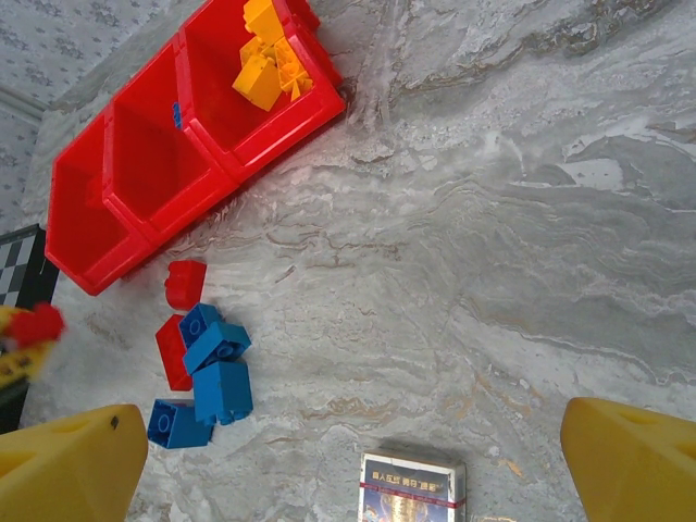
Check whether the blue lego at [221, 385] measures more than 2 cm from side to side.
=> Yes.
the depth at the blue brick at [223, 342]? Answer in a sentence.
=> The blue brick at [223, 342] sits 34.7 cm from the camera.
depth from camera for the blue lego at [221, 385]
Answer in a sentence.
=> The z-distance from the camera to the blue lego at [221, 385] is 32.5 cm.
